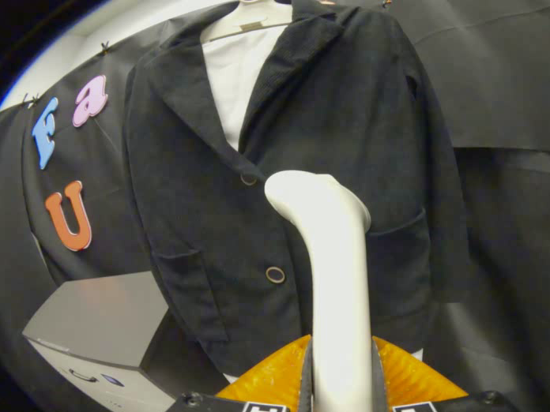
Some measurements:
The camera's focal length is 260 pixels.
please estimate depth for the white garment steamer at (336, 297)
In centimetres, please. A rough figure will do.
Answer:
12
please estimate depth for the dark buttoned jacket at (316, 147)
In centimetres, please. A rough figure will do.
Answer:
26
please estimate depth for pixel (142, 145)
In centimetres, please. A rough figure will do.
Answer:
28
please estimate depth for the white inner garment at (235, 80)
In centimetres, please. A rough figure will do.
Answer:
27
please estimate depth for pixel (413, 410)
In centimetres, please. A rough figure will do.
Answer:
4
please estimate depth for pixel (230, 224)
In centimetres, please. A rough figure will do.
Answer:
28
